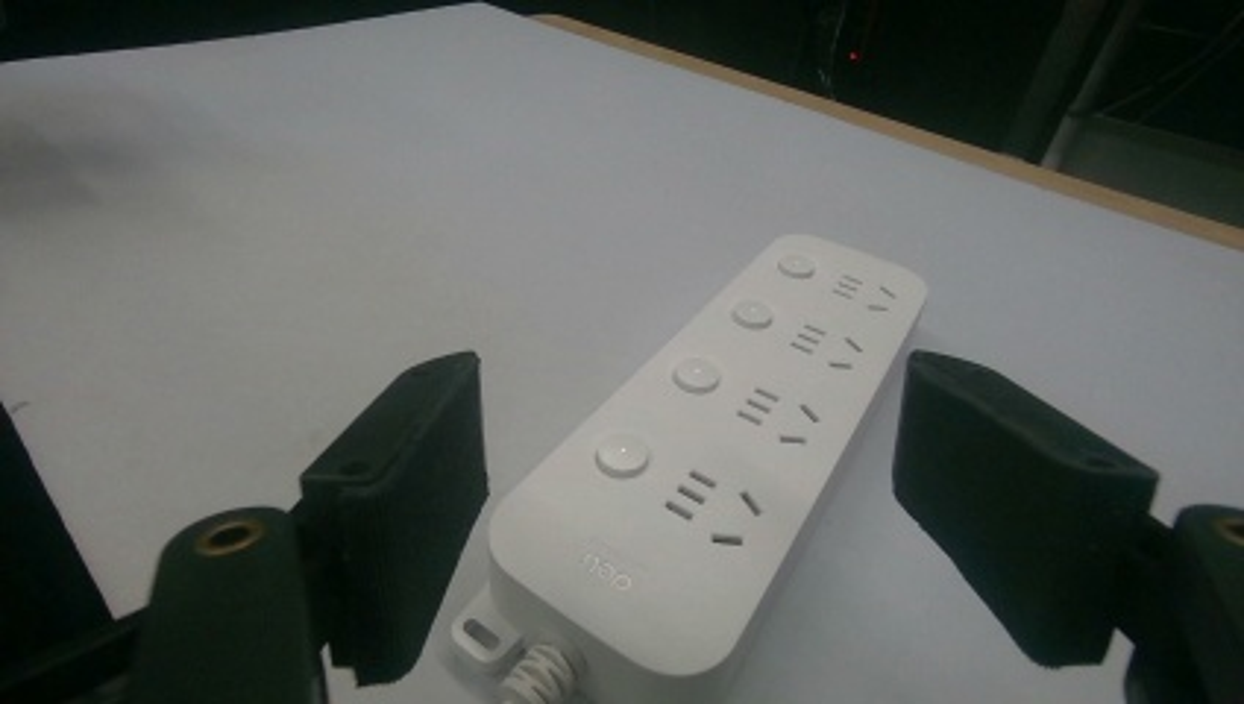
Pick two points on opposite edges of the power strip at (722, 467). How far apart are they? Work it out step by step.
True size ≈ 6.5 cm
Endpoints: (605, 404), (809, 514)
Size in pixels = sqrt((809 - 605)^2 + (514 - 404)^2) = 232 px
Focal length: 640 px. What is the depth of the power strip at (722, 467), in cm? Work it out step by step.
Depth = focal length * true size / size in pixels = 640 * 6.5 / 232 = 17.9 cm
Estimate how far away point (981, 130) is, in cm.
167.9
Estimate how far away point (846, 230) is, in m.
0.360
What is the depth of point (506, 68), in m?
0.547
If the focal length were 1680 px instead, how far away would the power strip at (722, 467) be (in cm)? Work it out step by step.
Depth = focal length * true size / size in pixels = 1680 * 6.5 / 232 = 47.1 cm
